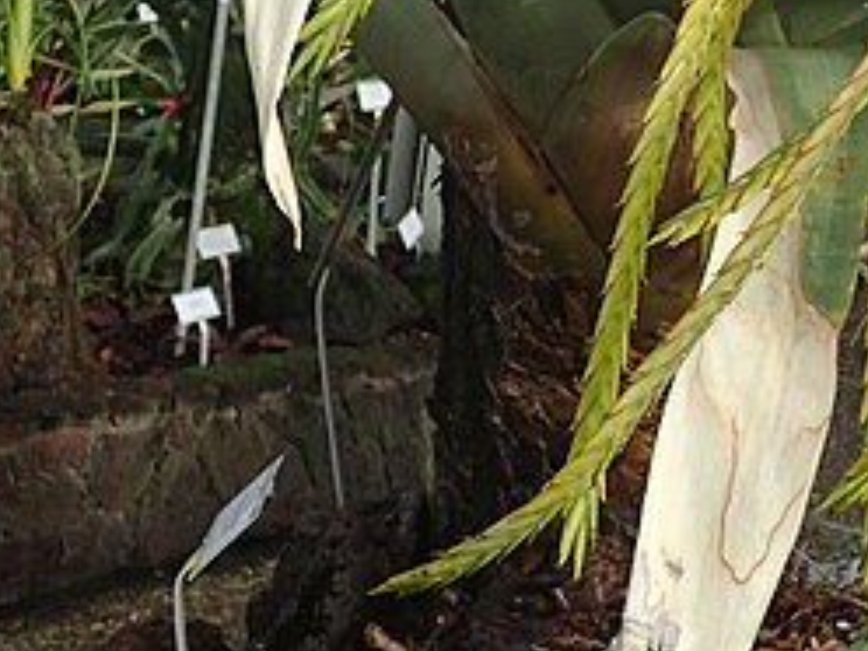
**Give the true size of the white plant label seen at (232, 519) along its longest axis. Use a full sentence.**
The longest side of the white plant label seen at (232, 519) is approximately 10 cm.

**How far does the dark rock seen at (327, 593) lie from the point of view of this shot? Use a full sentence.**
The dark rock seen at (327, 593) lies at roughly 216 cm from the camera.

